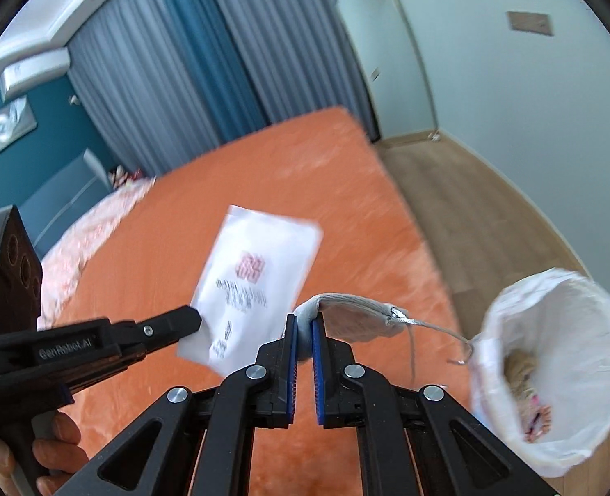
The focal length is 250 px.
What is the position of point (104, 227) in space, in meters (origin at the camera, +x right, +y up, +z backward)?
(-1.249, 0.146, -1.229)

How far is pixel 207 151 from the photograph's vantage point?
198.9 cm

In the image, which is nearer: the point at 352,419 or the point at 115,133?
the point at 352,419

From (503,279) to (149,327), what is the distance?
105.8cm

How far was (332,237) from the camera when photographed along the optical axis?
0.471 meters

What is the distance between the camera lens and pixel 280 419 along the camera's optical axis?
6.5cm

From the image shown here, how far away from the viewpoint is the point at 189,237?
2.294ft

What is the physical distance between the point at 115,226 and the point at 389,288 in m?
1.610

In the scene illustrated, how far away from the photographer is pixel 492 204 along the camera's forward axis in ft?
3.404

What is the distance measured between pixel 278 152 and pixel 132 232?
0.771 metres

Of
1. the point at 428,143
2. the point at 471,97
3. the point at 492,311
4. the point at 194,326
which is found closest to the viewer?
the point at 194,326

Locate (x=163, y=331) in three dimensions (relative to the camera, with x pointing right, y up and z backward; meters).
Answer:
(-0.083, -0.048, -0.127)

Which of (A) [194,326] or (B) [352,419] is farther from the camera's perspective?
(A) [194,326]

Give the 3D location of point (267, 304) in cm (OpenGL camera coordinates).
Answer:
(-2.3, -3.4, -15.0)

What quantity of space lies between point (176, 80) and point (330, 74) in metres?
1.228

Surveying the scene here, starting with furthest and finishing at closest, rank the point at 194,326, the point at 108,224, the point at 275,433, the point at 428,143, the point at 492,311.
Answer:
the point at 428,143
the point at 108,224
the point at 275,433
the point at 492,311
the point at 194,326

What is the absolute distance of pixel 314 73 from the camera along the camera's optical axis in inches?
62.62

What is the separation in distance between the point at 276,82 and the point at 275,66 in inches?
5.14

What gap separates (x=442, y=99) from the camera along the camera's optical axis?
4.731 feet

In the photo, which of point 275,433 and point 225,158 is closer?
point 275,433

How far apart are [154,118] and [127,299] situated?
190.5cm

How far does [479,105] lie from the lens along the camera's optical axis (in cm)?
102.1

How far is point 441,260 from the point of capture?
3.040 feet
